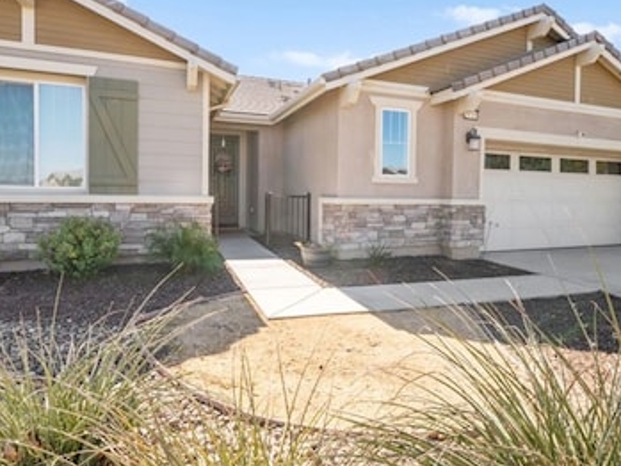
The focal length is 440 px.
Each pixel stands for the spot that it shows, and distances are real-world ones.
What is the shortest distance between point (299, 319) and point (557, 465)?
386cm

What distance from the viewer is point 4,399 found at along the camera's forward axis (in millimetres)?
2171

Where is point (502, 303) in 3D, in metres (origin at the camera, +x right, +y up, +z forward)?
(2.52, -0.87, 5.76)

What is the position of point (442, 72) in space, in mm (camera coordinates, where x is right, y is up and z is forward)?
(2837, 3490, 8886)

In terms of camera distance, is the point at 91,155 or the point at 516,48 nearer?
the point at 91,155

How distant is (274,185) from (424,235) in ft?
16.1

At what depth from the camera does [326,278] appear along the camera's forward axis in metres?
7.25

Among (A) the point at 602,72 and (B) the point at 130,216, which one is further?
(A) the point at 602,72

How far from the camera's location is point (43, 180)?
7015mm

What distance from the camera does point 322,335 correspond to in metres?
4.72

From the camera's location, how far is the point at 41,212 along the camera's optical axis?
6.90m

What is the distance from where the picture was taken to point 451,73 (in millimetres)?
8995

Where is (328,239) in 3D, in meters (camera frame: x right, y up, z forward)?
(0.37, -0.06, 8.54)

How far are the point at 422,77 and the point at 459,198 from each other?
2633mm

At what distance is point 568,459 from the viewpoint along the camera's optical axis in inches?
60.3

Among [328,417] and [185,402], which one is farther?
[185,402]

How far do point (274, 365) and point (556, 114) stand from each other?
8.84 meters

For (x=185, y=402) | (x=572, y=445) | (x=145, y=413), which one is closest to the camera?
(x=572, y=445)

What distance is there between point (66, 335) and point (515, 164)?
9012 mm

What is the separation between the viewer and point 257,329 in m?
4.91

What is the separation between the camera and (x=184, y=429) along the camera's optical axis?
244cm

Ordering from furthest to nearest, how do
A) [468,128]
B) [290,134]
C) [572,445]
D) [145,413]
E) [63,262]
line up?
[290,134]
[468,128]
[63,262]
[145,413]
[572,445]

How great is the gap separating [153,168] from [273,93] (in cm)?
784
